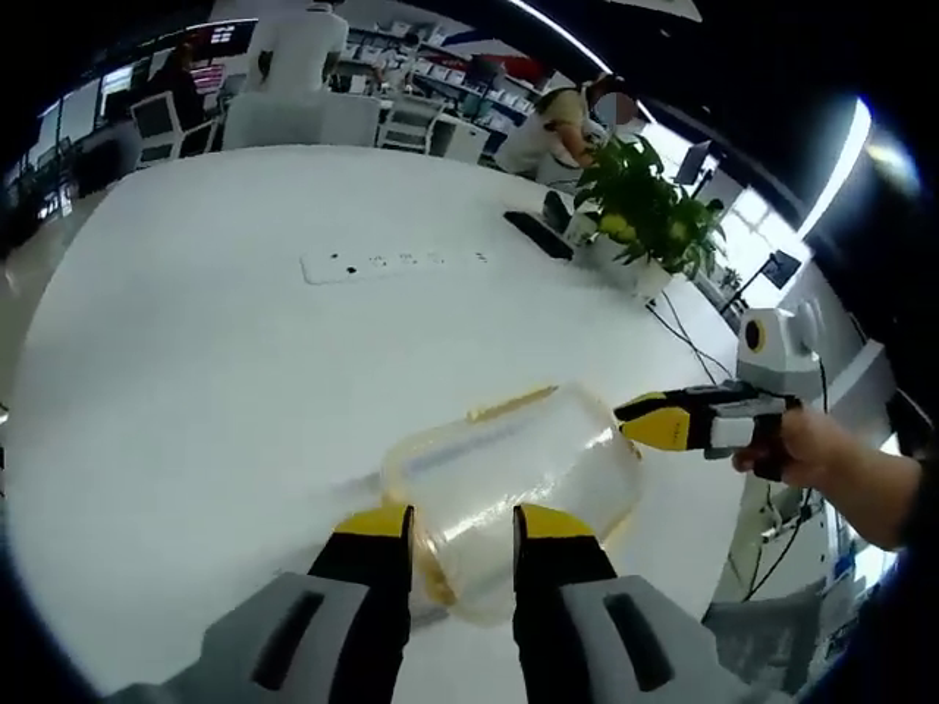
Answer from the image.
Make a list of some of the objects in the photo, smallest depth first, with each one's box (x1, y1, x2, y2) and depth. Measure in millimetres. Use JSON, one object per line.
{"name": "white power strip", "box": [301, 251, 490, 286], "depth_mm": 305}
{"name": "green potted plant", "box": [575, 135, 723, 298], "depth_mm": 486}
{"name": "black rectangular object", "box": [503, 211, 574, 261], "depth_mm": 601}
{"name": "white office chair", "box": [534, 153, 582, 194], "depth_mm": 1145}
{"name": "black monitor", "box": [673, 141, 712, 186], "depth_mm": 1302}
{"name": "white office chair", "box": [377, 95, 445, 154], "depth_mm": 2248}

